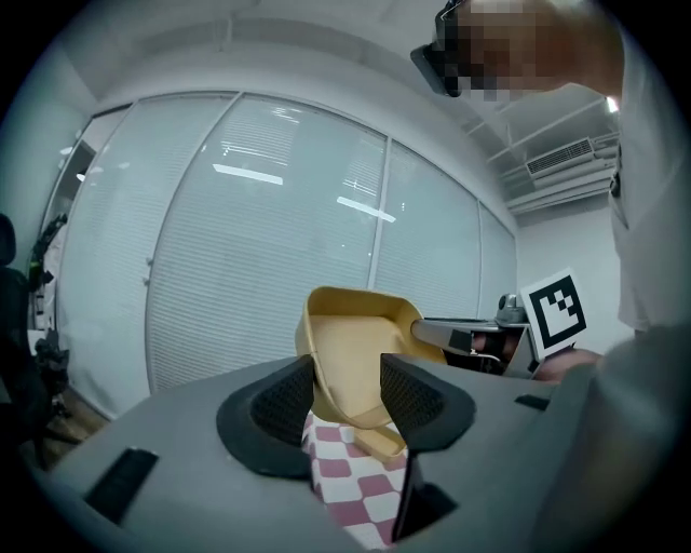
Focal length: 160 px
Estimate the camera's range to pixel x=314, y=317.
Around 149 mm.

I want to know how far pixel x=343, y=177 is from the camera.
Estimated at 802 mm.

What depth does the camera see pixel x=356, y=358 at?
Approximately 145 mm.

what is distance of pixel x=405, y=244 to the camera
It's roughly 898 mm from the lens.

how far is it pixel x=303, y=140 to pixel x=405, y=244
About 823 mm, straight-line.

Checking: how far is pixel x=314, y=317 from pixel x=356, y=358?
~56 mm

Work out whether pixel x=254, y=248 or pixel x=360, y=211 is the more distant one.
The farther one is pixel x=360, y=211.

Check: pixel x=303, y=140 nearer than 410 mm to camera?
no

